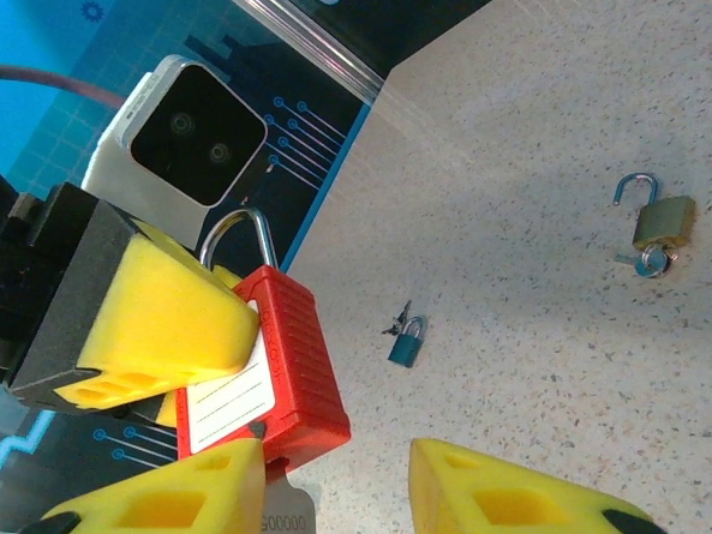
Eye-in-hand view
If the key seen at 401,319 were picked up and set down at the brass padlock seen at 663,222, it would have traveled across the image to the right.
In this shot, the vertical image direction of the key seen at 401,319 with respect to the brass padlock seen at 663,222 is down.
